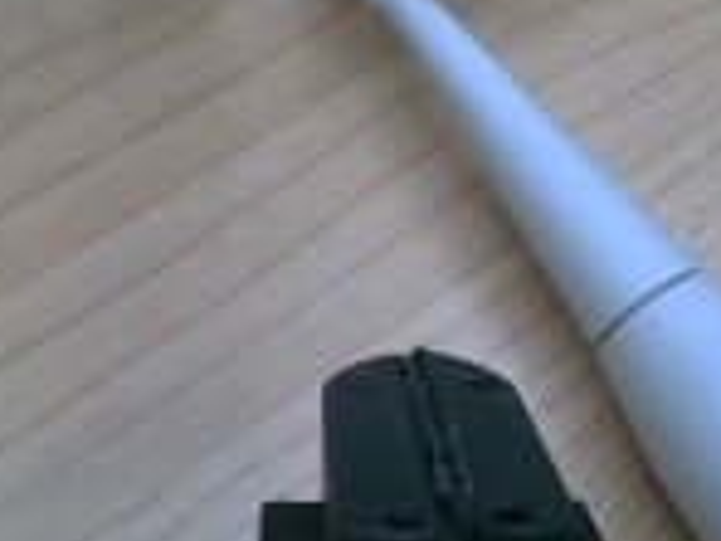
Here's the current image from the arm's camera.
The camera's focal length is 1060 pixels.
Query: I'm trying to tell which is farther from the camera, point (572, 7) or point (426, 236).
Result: point (572, 7)
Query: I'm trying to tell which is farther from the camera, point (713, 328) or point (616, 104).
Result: point (616, 104)
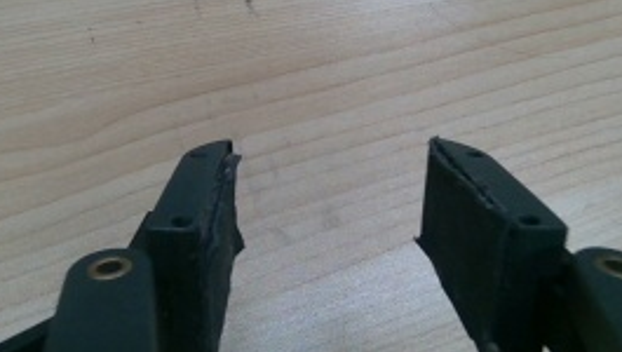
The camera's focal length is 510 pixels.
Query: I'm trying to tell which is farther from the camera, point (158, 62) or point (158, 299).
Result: point (158, 62)
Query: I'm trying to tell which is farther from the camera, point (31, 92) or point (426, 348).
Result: point (31, 92)
